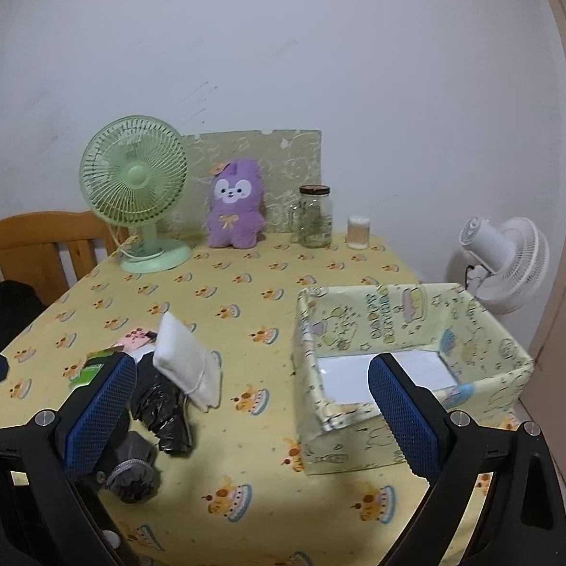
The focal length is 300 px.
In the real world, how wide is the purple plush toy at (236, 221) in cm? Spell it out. twelve centimetres
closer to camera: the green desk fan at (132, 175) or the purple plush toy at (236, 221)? the green desk fan
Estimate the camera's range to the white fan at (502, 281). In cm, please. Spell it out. fifty-six centimetres
